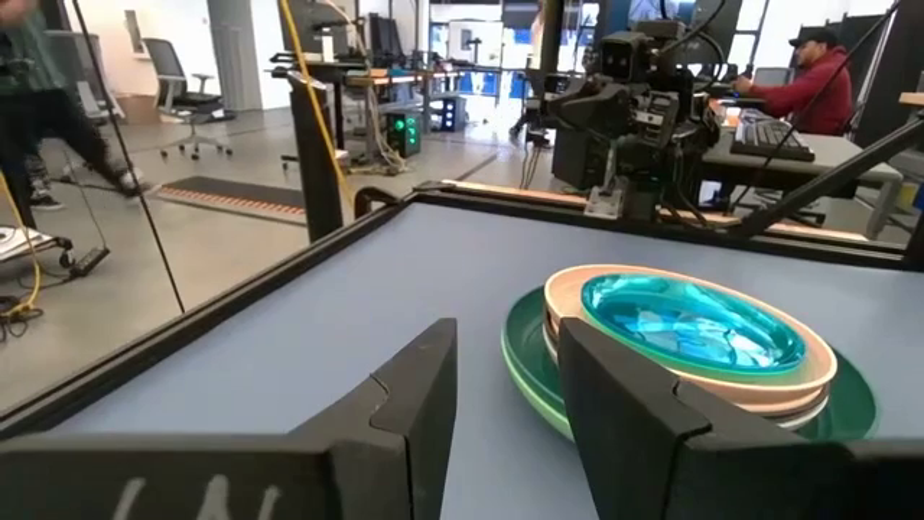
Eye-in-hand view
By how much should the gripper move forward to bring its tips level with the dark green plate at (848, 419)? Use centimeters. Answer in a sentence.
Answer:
Along the gripper's pointing direction, the dark green plate at (848, 419) lies ahead of the fingertips by 14.4 cm.
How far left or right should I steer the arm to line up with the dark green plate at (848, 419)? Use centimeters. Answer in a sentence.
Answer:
To be in line with the dark green plate at (848, 419), the fingertips should slide 22.8 cm right.
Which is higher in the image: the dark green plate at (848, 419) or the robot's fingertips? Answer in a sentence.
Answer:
The robot's fingertips are higher in the image.
